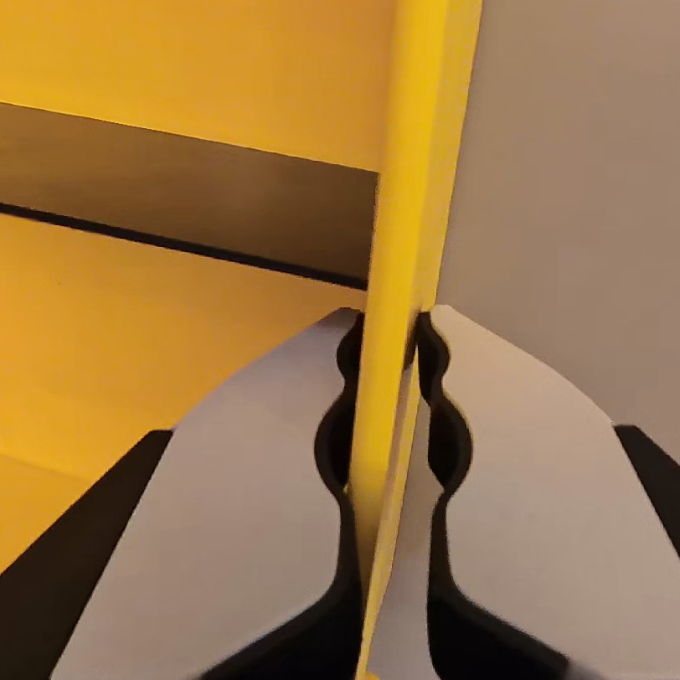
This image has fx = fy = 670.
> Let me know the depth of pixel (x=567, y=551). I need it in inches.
Estimated at 2.9 in.
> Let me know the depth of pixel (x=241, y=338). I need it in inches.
Estimated at 8.0 in.
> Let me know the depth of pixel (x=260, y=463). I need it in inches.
Estimated at 3.6 in.
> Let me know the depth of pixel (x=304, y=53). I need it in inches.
Estimated at 6.6 in.
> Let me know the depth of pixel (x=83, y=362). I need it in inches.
Estimated at 8.9 in.
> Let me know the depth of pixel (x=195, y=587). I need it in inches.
Estimated at 2.9 in.
